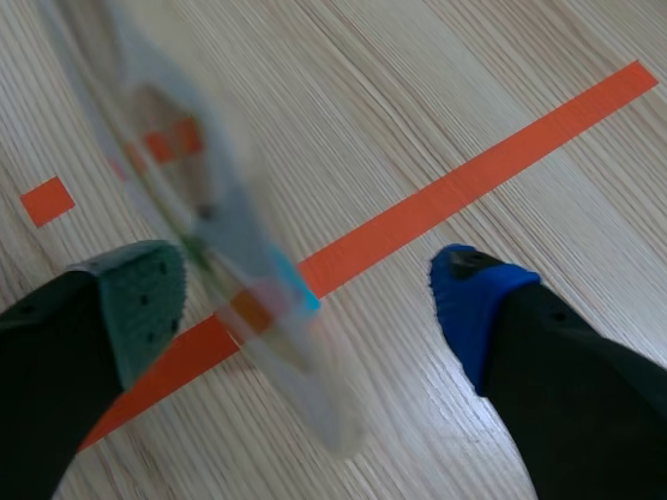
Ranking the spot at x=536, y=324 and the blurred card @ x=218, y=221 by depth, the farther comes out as the blurred card @ x=218, y=221.
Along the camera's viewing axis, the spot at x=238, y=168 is 246 millimetres out.
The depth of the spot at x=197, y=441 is 199 millimetres.
